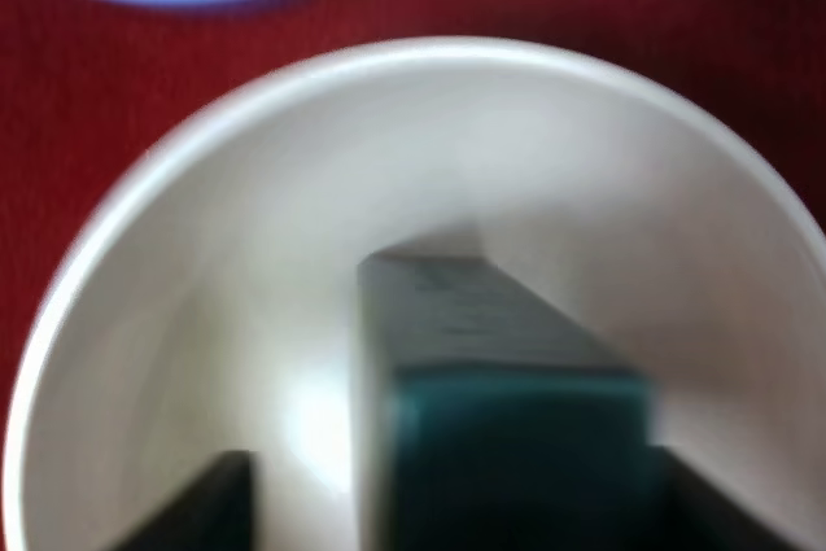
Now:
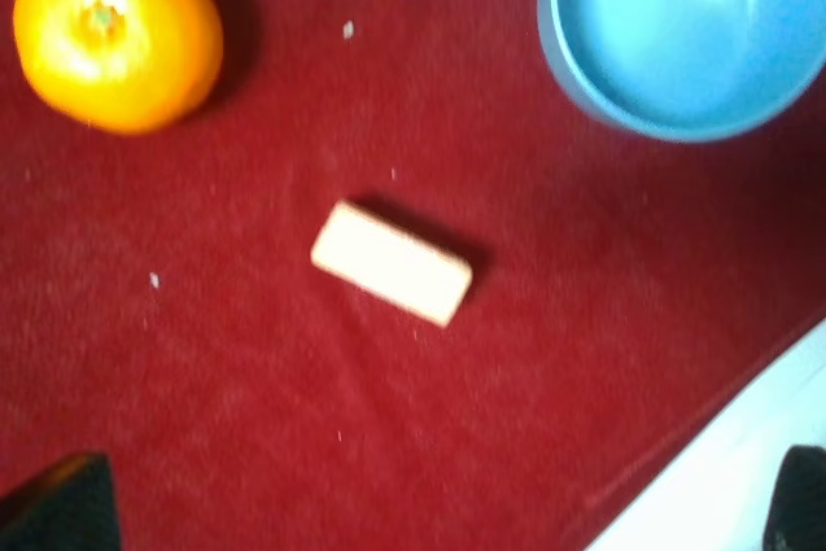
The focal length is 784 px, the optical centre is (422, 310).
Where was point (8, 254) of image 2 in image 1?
out of view
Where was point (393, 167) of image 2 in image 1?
out of view
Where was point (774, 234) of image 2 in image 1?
out of view
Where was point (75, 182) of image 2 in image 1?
out of view
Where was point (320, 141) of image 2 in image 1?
out of view
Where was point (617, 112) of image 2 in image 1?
out of view
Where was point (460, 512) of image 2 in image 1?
out of view
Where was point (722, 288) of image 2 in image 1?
out of view
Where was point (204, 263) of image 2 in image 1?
out of view
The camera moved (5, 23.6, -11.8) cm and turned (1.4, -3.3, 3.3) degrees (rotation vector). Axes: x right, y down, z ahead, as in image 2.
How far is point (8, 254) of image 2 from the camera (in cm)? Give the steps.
In image 1: out of view, so can't triangulate
Estimated depth ≈ 34.9 cm
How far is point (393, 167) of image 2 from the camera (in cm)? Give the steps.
In image 1: out of view, so can't triangulate
Estimated depth ≈ 35.2 cm
